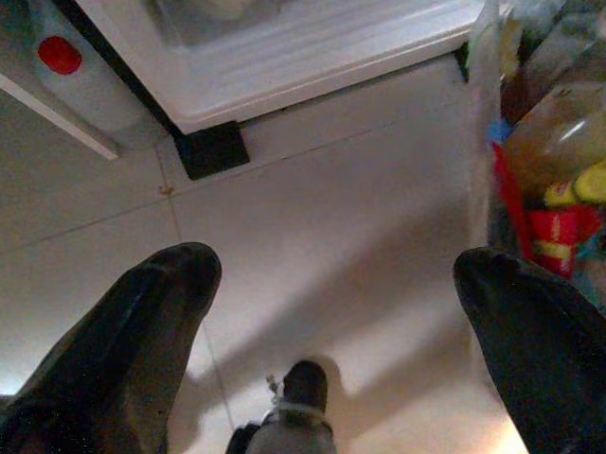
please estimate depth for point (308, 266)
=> 64.5cm
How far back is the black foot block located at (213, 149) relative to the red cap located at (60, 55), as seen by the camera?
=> 17.2cm
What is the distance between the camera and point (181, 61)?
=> 60.0cm
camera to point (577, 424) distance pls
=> 6.3cm
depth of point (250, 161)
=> 67.2cm
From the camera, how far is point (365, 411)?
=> 61.3cm
